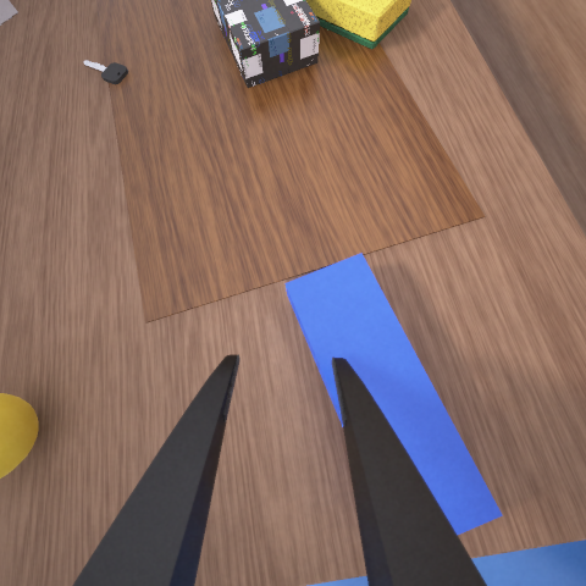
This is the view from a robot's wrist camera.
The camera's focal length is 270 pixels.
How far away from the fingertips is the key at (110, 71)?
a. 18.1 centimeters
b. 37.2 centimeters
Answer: b
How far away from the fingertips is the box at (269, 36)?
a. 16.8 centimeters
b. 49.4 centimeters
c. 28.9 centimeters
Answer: c
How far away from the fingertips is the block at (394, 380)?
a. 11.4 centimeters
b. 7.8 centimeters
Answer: b
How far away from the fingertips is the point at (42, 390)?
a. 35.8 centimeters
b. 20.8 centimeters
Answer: b
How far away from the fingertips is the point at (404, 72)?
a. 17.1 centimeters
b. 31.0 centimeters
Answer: b
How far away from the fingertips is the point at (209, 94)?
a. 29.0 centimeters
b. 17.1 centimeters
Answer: a
